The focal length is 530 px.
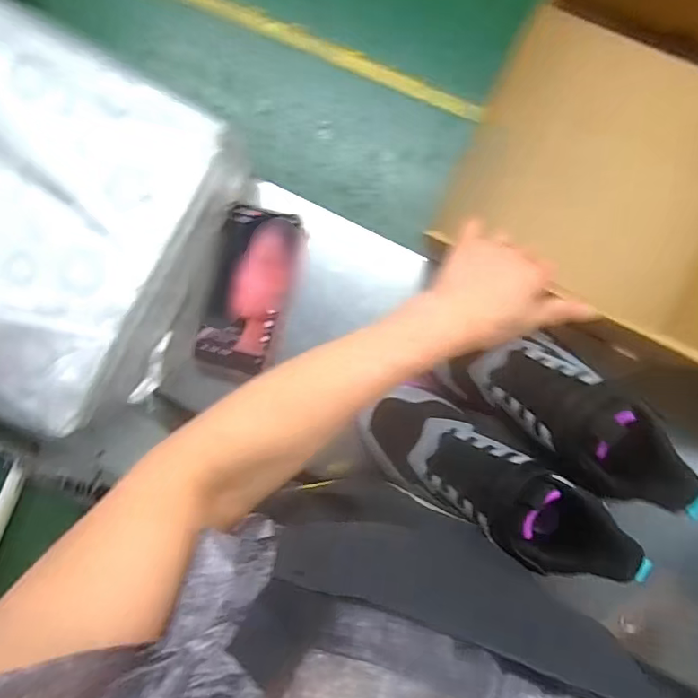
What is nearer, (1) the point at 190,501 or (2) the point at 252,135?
(1) the point at 190,501

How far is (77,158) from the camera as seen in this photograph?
47.9cm

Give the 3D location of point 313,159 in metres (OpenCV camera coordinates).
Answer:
(-0.036, -0.193, 0.554)

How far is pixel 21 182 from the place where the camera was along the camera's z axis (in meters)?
0.491

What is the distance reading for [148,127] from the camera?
0.478 meters

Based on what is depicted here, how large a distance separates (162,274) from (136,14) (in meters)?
0.359

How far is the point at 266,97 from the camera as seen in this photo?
0.570 metres

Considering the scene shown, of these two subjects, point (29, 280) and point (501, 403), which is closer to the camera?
point (501, 403)

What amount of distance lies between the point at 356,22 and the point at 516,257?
39.5 centimetres

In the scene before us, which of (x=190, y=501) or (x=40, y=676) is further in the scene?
(x=190, y=501)

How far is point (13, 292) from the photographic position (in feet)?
1.561

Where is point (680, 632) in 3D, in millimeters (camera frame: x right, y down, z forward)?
(343, 293, 532)

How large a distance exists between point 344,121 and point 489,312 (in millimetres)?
302

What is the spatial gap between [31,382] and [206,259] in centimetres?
19.4

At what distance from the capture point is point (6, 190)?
19.37 inches

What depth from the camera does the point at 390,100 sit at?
56.2 cm

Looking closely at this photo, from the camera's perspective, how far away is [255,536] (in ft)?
0.836

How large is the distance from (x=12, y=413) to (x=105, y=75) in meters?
0.322

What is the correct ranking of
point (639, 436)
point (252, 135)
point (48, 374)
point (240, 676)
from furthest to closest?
point (252, 135), point (48, 374), point (639, 436), point (240, 676)

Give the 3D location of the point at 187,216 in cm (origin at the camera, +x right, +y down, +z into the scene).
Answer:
(-14.3, -11.7, 47.7)

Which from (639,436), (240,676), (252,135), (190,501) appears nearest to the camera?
(240,676)

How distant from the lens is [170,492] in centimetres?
26.5

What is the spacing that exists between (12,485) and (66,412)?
0.745 feet
